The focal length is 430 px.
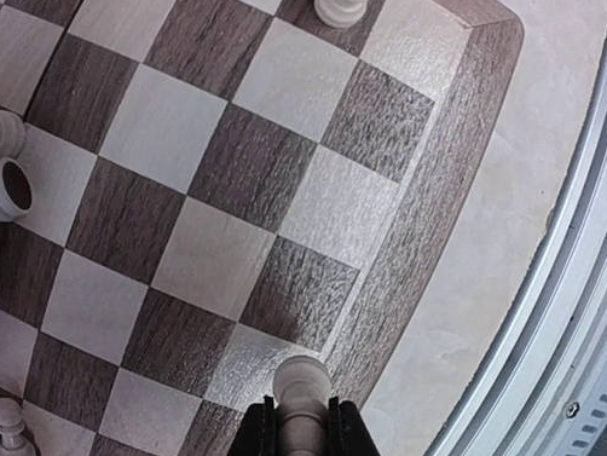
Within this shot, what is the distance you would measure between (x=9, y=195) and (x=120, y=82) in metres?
0.047

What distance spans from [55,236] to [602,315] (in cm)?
25.6

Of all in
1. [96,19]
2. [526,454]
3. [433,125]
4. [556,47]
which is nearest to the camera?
[96,19]

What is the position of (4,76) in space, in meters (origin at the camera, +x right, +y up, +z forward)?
(-0.095, 0.047, 0.107)

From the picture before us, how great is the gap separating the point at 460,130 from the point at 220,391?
0.392 feet

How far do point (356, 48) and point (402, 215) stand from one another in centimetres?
5.6

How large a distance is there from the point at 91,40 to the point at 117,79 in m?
0.016

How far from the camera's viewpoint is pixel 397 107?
0.432 feet

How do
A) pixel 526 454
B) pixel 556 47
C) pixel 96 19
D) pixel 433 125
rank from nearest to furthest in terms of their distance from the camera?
1. pixel 96 19
2. pixel 433 125
3. pixel 556 47
4. pixel 526 454

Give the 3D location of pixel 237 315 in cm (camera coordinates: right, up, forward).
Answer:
(-2.1, -2.7, 13.2)

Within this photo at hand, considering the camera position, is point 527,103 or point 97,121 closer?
point 97,121

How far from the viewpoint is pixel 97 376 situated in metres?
0.126

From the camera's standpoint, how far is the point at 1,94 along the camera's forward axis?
0.107m

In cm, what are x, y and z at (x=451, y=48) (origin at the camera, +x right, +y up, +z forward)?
(5.1, 6.1, 13.2)

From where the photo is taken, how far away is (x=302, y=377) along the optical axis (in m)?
0.105

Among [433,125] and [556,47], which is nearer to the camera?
[433,125]

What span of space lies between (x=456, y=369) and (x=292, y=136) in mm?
129

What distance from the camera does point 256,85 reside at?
0.123 metres

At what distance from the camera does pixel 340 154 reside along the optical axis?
0.130 meters

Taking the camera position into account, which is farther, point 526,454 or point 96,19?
point 526,454

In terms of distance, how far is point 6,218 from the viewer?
10.2 cm

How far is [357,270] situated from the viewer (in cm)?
13.7

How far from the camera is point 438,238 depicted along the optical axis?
0.141 metres
